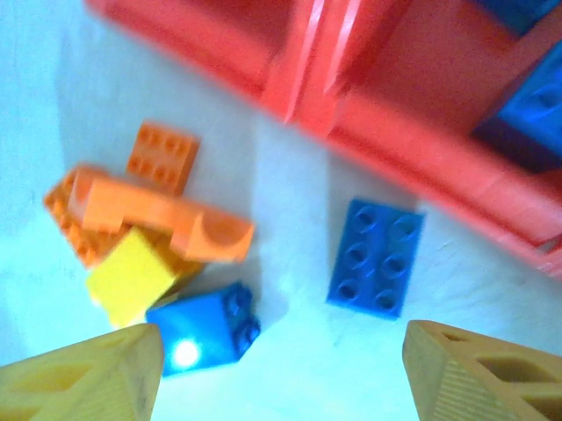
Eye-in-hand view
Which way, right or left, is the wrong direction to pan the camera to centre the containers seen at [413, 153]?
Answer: left
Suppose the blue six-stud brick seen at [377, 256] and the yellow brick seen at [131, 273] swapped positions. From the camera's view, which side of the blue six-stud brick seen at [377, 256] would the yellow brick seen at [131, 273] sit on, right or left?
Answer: right
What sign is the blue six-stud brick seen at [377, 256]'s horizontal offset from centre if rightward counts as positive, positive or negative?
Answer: positive
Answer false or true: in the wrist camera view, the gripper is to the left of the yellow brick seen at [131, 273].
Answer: false
